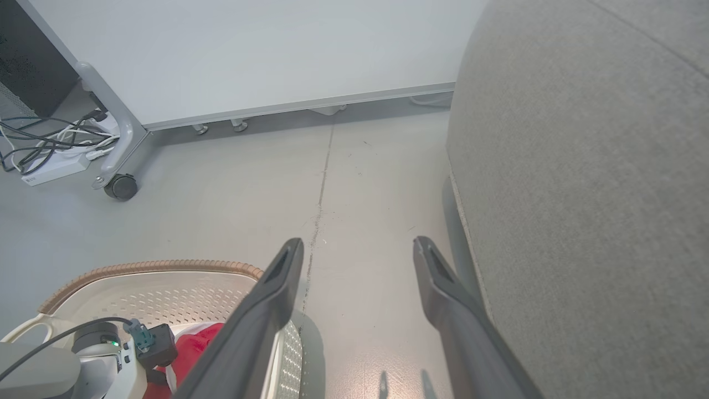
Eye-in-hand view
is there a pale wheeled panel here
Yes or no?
Yes.

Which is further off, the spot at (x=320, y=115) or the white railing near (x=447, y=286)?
No white railing in view, so I can't say.

